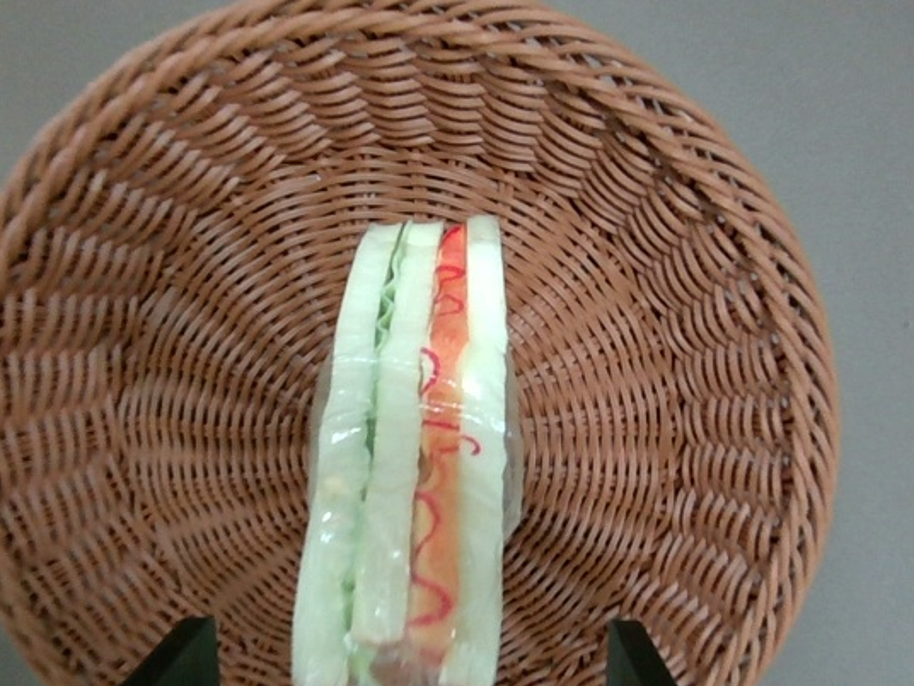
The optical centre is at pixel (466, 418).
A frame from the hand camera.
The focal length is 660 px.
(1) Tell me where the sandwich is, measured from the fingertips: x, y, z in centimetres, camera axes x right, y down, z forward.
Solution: (-0.1, -4.6, 0.0)
